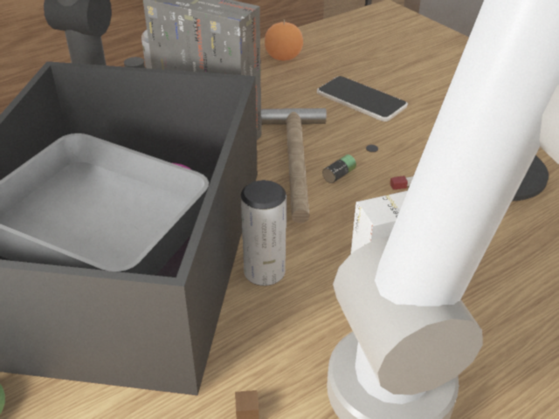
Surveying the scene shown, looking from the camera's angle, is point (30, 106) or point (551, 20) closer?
point (551, 20)

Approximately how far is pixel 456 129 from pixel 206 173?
57.5cm

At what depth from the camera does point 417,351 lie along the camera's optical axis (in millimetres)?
578

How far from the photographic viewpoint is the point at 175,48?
99.6 cm

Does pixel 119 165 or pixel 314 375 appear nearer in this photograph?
pixel 314 375

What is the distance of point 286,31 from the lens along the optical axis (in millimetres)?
1255

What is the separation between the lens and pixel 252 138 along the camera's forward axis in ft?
3.057

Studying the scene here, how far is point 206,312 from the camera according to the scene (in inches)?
28.12

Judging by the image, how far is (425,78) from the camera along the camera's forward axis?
4.096 feet

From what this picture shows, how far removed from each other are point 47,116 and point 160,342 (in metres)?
0.434

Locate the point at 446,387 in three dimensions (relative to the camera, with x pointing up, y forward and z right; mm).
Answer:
(-183, 677, 172)

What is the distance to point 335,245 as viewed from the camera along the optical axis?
2.925ft

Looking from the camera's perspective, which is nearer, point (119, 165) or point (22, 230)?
point (22, 230)

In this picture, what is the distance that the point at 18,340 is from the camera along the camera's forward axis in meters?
0.688

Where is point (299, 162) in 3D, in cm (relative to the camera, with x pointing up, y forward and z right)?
(7.1, 99.5, 3.0)

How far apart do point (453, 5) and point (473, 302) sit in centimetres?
108.5

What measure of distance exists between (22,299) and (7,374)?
0.136 m
